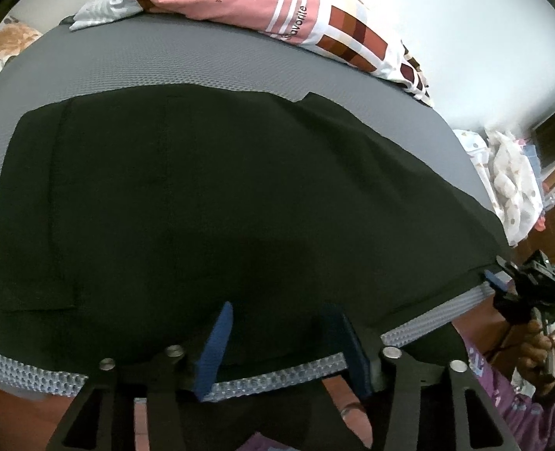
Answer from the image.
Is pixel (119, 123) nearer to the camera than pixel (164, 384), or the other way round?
Pixel (164, 384).

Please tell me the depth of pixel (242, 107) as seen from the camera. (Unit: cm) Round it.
About 18 cm.

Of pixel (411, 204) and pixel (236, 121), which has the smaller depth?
Pixel (236, 121).

